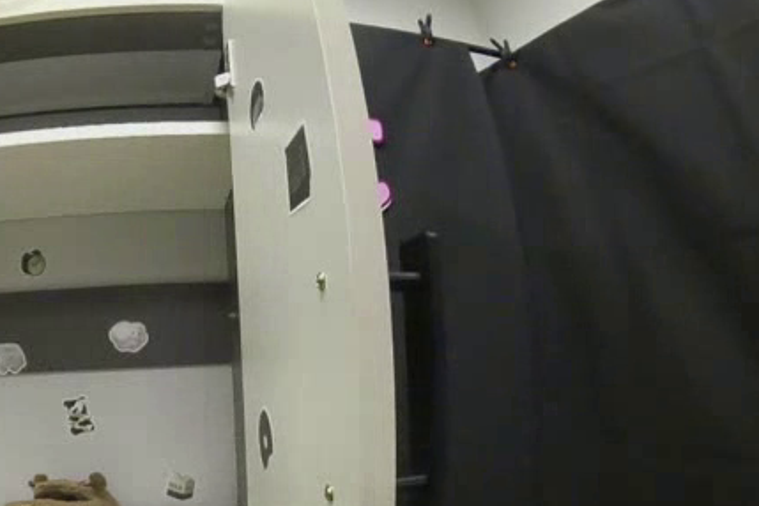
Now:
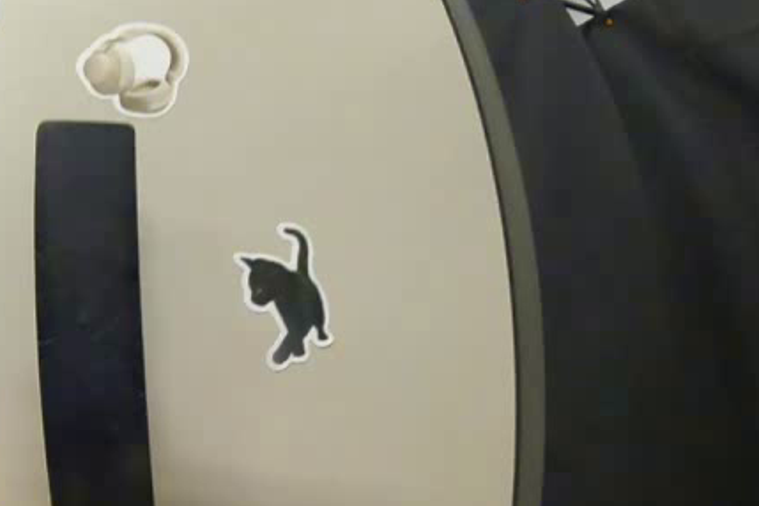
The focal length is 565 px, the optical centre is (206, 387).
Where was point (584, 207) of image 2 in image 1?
[456, 248]
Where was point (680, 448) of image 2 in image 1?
[548, 459]
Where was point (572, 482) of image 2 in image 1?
[435, 487]
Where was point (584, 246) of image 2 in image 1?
[452, 283]
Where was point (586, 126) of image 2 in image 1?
[469, 172]
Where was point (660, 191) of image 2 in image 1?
[539, 229]
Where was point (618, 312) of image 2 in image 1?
[483, 340]
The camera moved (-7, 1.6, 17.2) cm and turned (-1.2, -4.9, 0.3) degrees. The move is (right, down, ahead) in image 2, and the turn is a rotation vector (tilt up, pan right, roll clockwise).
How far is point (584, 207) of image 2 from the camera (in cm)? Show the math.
In image 1: (456, 248)
Lens distortion: too large to triangulate
Depth ~ 70.6 cm
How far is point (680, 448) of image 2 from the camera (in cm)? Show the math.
In image 1: (548, 459)
Lens distortion: too large to triangulate
Depth ~ 70.0 cm
